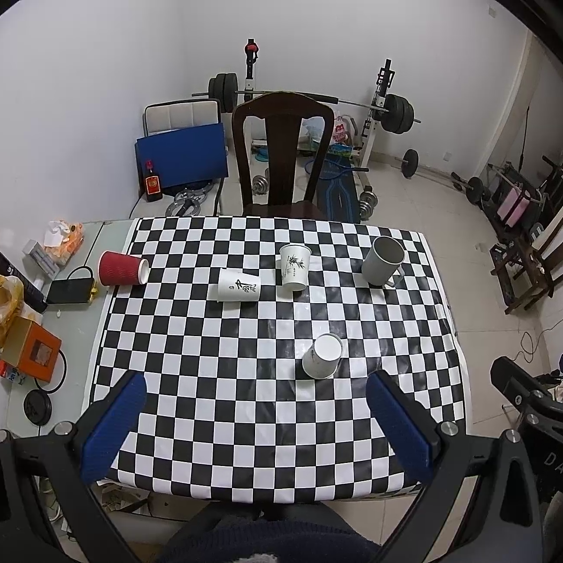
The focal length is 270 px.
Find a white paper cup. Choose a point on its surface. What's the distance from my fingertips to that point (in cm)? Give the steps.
Where the fingertips would meet: at (254, 362), depth ≈ 13.1 cm
White paper cup: at (295, 257), depth ≈ 56.6 cm
Forward = object depth − fingertip depth = 56.6 − 13.1 = 43.5 cm
Right of the fingertips ≈ 8.7 cm
Down from the fingertips ≈ -11.2 cm
Straight-line distance = √(forward² + right² + down²) = √(43.5² + 8.7² + (-11.2)²) = 45.8 cm
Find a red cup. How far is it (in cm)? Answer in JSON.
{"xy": [119, 268], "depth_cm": 55.4}
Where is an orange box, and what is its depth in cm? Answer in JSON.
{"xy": [30, 348], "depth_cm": 41.2}
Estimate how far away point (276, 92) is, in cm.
82.2
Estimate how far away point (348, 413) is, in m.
0.46
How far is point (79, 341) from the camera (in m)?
0.53
